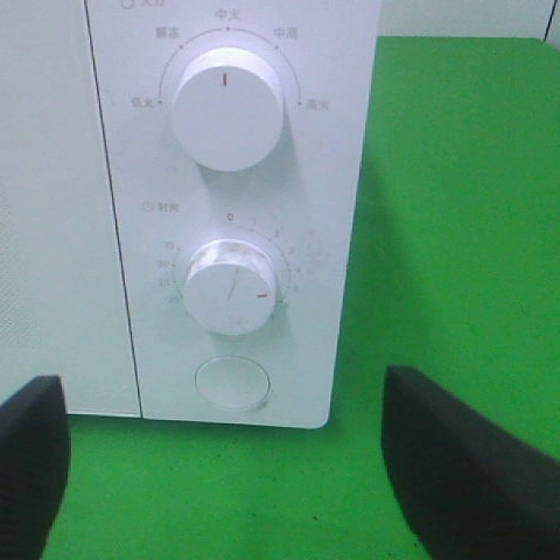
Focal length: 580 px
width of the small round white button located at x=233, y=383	1.4 in.
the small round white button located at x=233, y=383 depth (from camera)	10.7 in.
